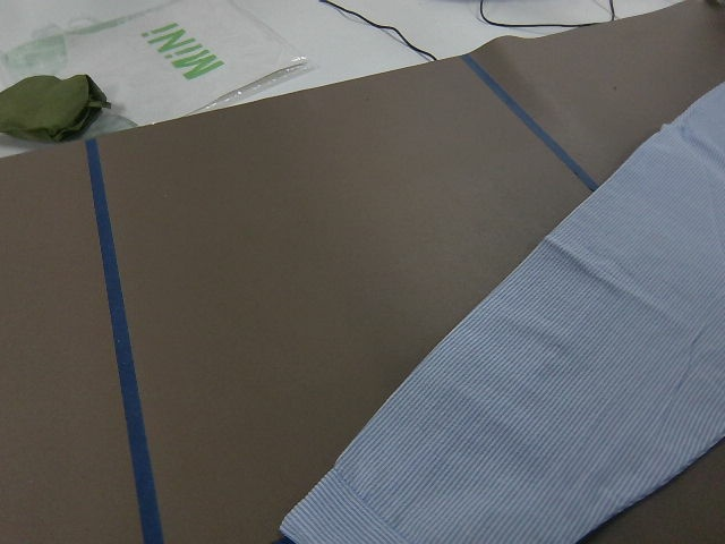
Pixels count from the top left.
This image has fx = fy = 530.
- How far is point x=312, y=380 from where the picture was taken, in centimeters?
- About 34.7 cm
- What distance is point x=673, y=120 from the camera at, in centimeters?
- About 52.6 cm
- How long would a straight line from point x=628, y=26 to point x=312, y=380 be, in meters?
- About 0.588 m
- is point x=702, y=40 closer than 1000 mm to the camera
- Yes
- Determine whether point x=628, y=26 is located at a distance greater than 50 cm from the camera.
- Yes
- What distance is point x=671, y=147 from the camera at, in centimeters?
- About 49.4 cm
